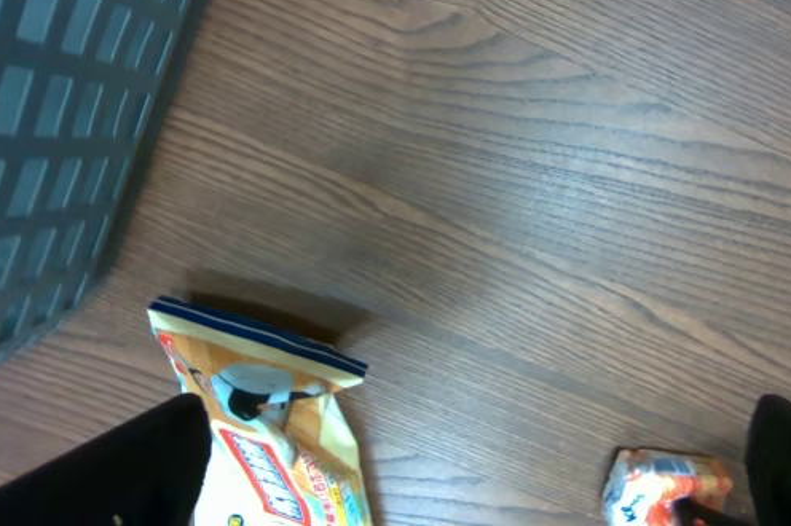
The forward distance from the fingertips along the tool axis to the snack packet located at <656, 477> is 166 mm.
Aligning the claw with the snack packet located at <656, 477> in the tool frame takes 124 mm to the right and 218 mm down.
